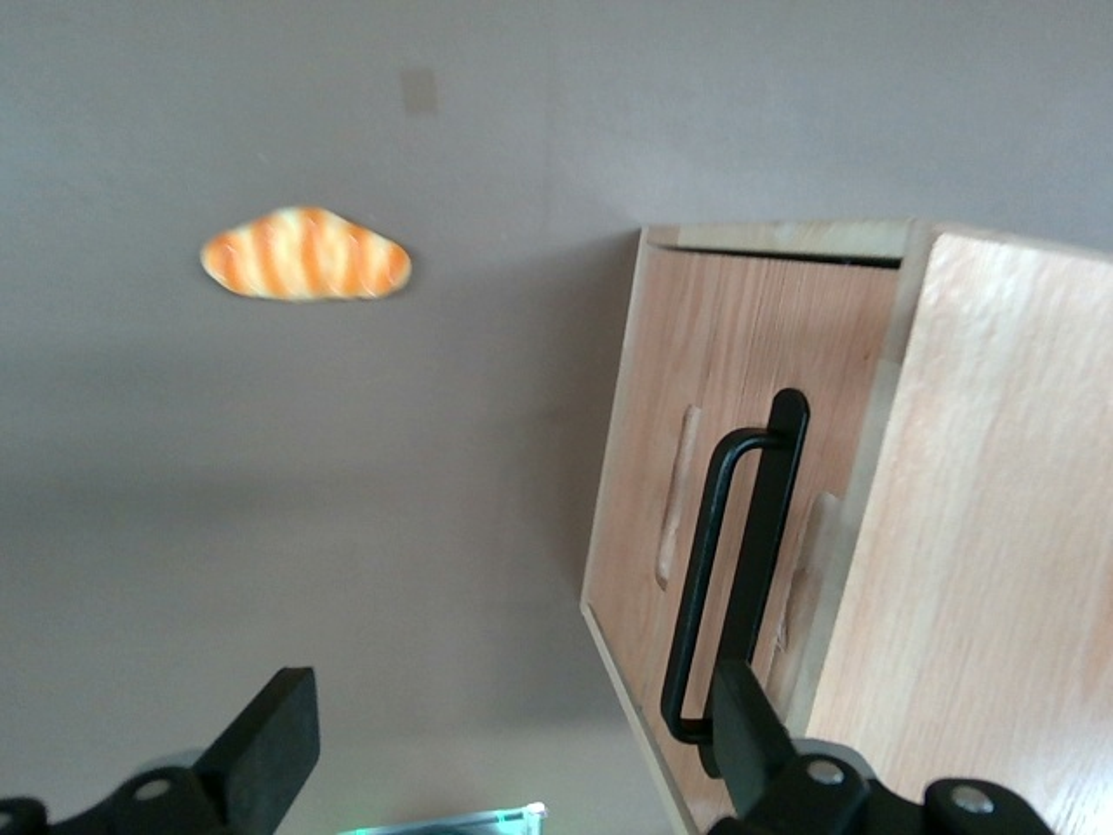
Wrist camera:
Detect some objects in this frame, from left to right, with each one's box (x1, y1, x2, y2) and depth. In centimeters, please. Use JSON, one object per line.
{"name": "orange striped bread", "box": [200, 207, 410, 301], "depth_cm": 45.6}
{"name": "wooden cabinet", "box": [583, 223, 1113, 833], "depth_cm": 26.8}

